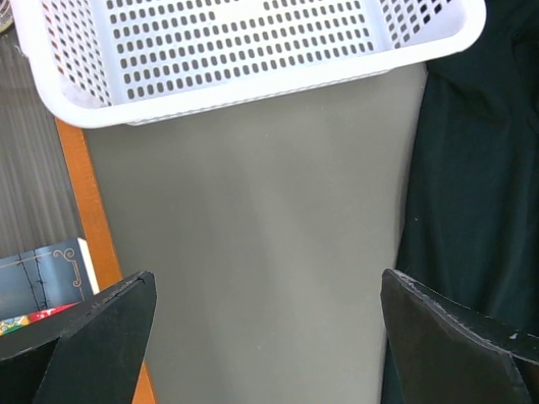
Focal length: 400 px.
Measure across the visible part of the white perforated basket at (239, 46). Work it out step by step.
Actual size ≈ 31.3 cm
Edges: (27, 56), (444, 56)
Size in pixels = 444 − 27 = 417 px
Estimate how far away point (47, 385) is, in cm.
7.8
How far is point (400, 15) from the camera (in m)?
0.39
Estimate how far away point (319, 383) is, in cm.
37.0
